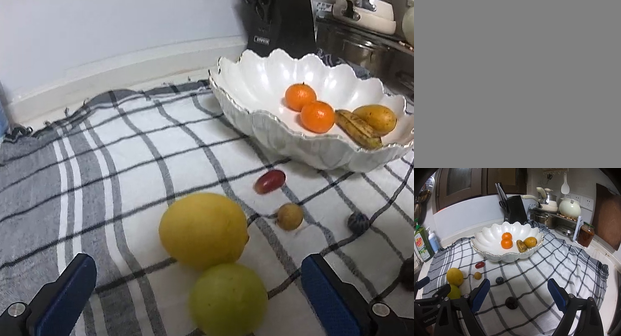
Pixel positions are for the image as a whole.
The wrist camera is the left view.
From the camera's viewpoint, the farther of the spot at 196,286 and the checked cloth @ 125,158 is the checked cloth @ 125,158.
From the camera's viewpoint, the farther of the red grape @ 270,181 and the green fruit @ 229,301 is the red grape.
From the camera's viewpoint, the farther of the white scalloped bowl @ 243,87 and the small tan fruit @ 290,217 is the white scalloped bowl.
From the camera's viewpoint, the farther of the knife block @ 279,11 and the yellow lemon @ 203,229 is the knife block.
From the camera's viewpoint, the farther of the spot at 333,206 and the spot at 324,238 is the spot at 333,206.
From the camera's viewpoint, the farther of the spot at 380,116 and the spot at 125,12 is the spot at 125,12.
